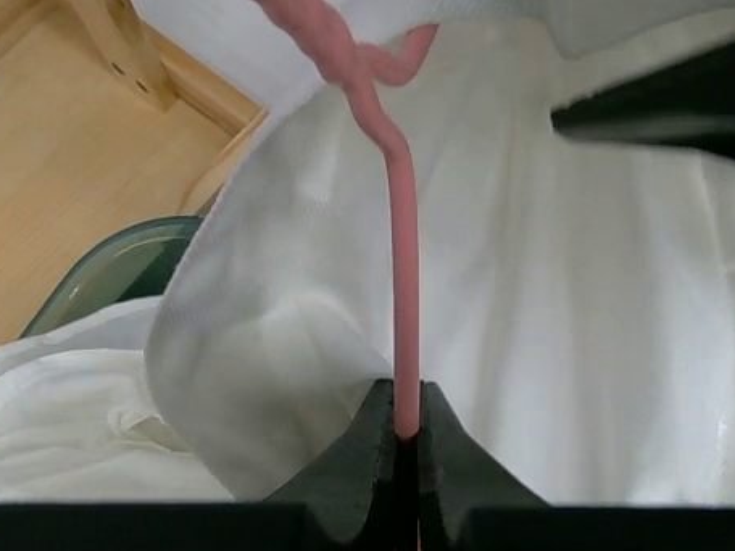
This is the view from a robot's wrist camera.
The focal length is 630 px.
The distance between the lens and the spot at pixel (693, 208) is 16.6 centimetres.
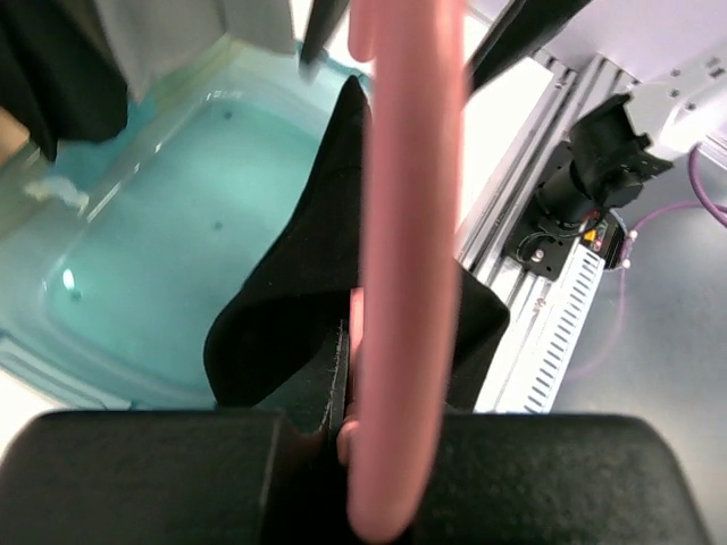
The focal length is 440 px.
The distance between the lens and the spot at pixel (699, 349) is 51.8 centimetres.
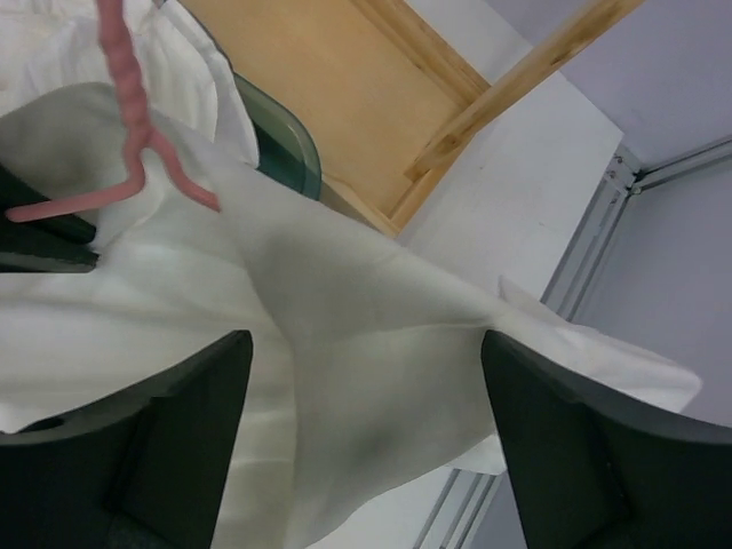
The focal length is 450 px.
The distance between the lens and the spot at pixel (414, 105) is 55.1 centimetres.
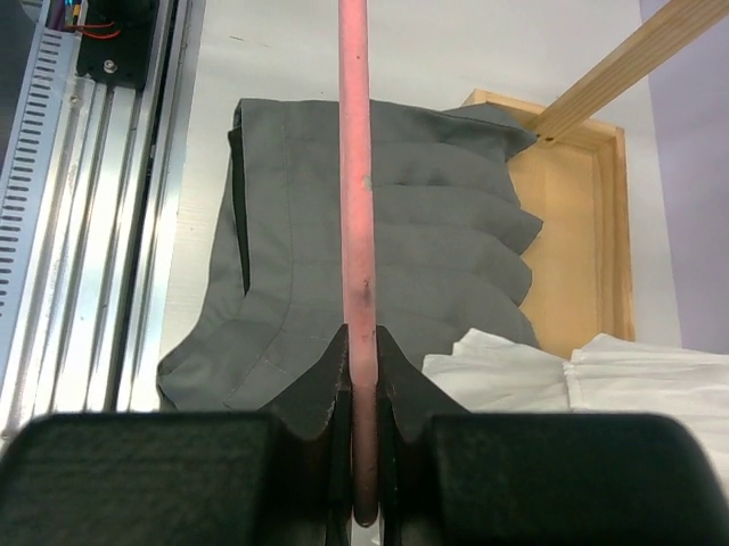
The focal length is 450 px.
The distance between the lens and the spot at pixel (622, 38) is 74.8 centimetres.
